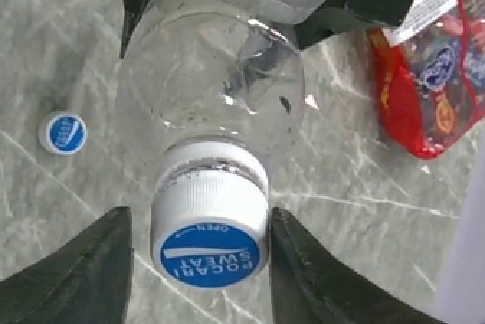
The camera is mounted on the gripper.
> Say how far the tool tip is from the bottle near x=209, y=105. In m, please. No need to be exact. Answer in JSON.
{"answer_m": 0.03}
